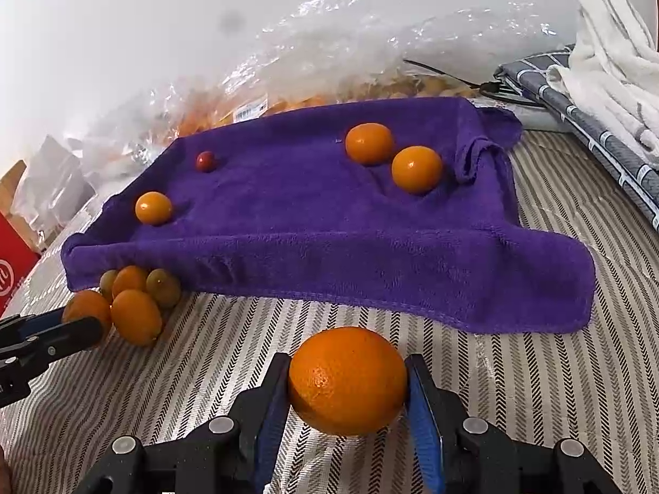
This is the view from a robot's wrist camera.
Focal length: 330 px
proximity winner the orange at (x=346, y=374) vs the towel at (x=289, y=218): the orange
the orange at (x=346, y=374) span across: 1.5 inches
